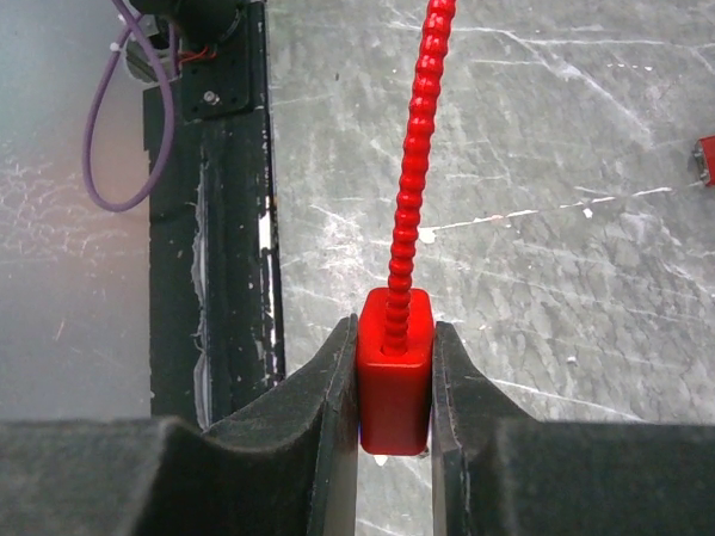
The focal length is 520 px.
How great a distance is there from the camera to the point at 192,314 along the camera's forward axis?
1.527 feet

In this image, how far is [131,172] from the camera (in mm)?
522

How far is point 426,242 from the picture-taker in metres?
0.41

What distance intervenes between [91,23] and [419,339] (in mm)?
608

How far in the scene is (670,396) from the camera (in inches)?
13.21

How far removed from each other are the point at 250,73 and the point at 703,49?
389 mm

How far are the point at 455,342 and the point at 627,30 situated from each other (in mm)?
397

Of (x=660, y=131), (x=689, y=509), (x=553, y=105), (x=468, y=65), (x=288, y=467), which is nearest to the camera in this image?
(x=689, y=509)

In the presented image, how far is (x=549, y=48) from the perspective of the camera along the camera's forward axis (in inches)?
16.28

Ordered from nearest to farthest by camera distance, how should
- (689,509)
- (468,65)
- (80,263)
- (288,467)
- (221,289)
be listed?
1. (689,509)
2. (288,467)
3. (468,65)
4. (221,289)
5. (80,263)

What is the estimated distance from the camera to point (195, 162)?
49.6cm

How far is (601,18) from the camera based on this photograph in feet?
1.33

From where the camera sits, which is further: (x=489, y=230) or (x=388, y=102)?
(x=388, y=102)

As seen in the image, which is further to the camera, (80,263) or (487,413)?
(80,263)

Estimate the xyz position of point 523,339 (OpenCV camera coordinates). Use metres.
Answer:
(0.124, 0.054, 0.376)

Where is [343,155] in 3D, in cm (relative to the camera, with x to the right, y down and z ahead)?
(-1.1, -9.7, 45.5)

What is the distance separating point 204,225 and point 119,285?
0.10 meters

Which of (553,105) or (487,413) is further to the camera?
(553,105)

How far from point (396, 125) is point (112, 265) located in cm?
29.1

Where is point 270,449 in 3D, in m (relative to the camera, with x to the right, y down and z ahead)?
(-0.010, 0.021, 0.062)

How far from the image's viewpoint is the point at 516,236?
0.39 meters

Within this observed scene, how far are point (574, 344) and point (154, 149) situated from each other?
418mm

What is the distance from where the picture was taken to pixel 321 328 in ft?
1.41
